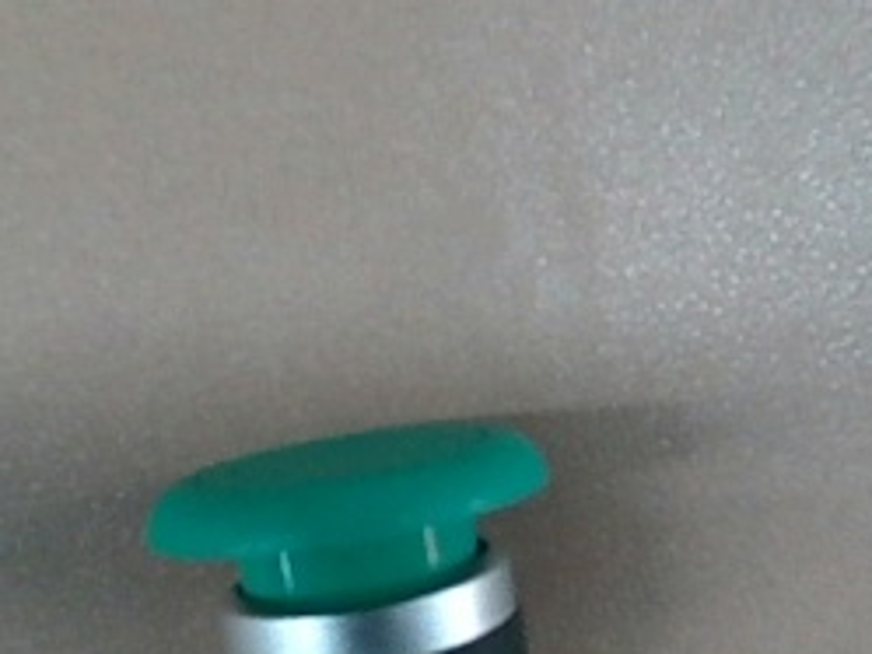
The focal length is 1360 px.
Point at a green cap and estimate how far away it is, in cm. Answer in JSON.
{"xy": [348, 515], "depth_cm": 12.2}
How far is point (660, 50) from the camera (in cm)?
14.6
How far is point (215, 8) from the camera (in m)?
0.146
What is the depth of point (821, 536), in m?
0.151
